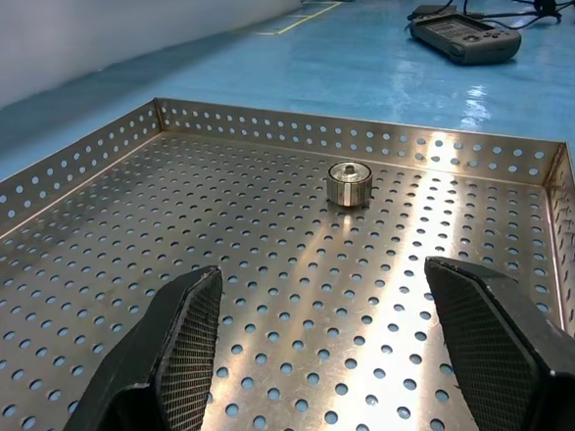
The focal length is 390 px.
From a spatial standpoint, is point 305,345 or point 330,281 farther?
point 330,281

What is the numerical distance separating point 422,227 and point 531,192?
0.335 ft

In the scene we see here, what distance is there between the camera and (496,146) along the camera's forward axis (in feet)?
1.005

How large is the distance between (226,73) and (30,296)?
45.4 centimetres

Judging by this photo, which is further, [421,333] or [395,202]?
[395,202]

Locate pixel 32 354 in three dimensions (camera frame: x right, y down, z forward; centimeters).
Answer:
(-13.9, 7.6, 20.7)

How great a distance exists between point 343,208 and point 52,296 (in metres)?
0.208

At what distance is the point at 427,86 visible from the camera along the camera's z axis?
1.661ft

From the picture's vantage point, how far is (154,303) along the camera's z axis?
0.262 feet

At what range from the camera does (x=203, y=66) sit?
2.097 feet

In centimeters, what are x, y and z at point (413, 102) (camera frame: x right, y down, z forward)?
(15.3, -13.7, 46.7)

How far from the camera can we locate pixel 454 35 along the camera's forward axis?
0.583 metres

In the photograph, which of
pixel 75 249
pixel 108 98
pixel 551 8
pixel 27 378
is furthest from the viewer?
pixel 551 8

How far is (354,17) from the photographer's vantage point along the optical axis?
0.890 metres

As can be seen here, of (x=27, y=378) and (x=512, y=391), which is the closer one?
(x=512, y=391)

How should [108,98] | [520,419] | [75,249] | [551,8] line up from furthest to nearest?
[551,8] → [108,98] → [75,249] → [520,419]

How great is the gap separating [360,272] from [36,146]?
15.76 inches

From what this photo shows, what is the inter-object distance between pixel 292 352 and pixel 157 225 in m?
0.156

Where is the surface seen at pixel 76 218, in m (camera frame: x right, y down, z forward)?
(-0.170, 0.003, 0.310)

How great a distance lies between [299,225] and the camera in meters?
0.287

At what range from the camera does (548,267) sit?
238mm

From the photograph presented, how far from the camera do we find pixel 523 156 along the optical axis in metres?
0.301
